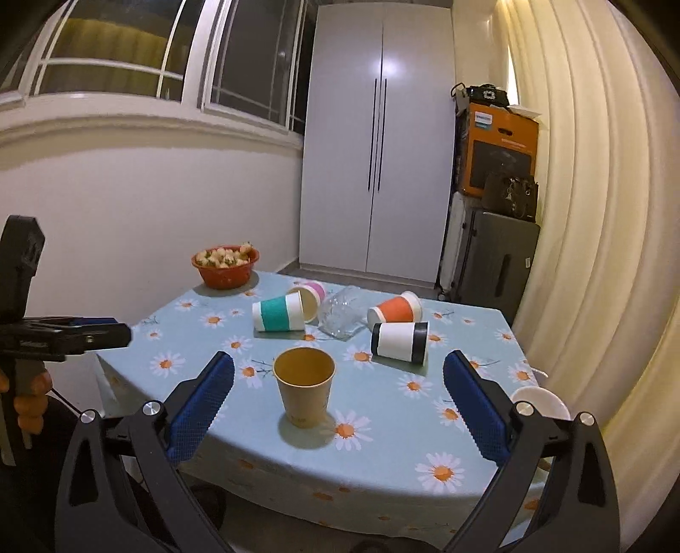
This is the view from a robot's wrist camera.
Question: What's the distance from my viewpoint to the spot at pixel <347, 139>? Report lengths in m. Just the number.
Answer: 1.55

Question: Looking at this photo, what's the depth of the spot at pixel <262, 169>? Report lengths in m. Just the number.
Answer: 1.29

Question: Depth reading at the spot at pixel <228, 229>? Report lengths in m. Just the number.
Answer: 1.12

Question: Tell me the distance from the camera to the spot at pixel <357, 200>. Report lengths in m. Just the number.
Answer: 1.69

Question: If you stretched a string from the spot at pixel <446, 295> straight to the spot at pixel <268, 227>, how long would it be? Report lengths in m. Just the number.
Answer: 1.18

Question: Depth estimate for the spot at pixel <190, 320>, please. Report lengths in m. Just the number.
Answer: 0.48

Question: Determine whether the spot at pixel <446, 295> is located at a distance greater than 3 m from the camera.
Answer: no

Question: I'd like the distance from the camera to the spot at pixel <268, 227>. Report lengths in m. Just the number.
Answer: 1.50

